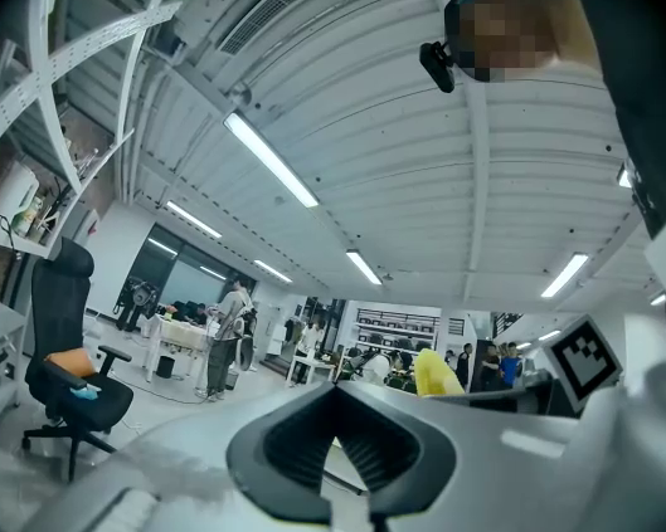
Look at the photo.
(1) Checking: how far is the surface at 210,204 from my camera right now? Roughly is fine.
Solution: 3.0 meters.
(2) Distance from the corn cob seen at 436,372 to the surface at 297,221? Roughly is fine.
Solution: 3.0 meters.
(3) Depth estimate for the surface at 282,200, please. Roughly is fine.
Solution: 2.6 meters.
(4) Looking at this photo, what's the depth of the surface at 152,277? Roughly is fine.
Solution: 3.2 meters.
